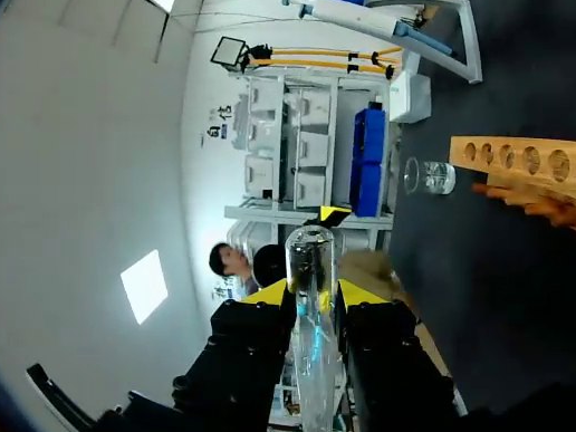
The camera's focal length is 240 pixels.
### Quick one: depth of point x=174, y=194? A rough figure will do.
8 ft.

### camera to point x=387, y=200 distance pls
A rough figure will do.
7 ft.

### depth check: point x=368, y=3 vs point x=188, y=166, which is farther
Point x=188, y=166.

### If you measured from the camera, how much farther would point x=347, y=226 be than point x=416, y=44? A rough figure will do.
5 ft.

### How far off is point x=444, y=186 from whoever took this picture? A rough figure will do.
1 ft.

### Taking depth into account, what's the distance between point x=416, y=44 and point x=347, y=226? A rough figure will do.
6 ft.

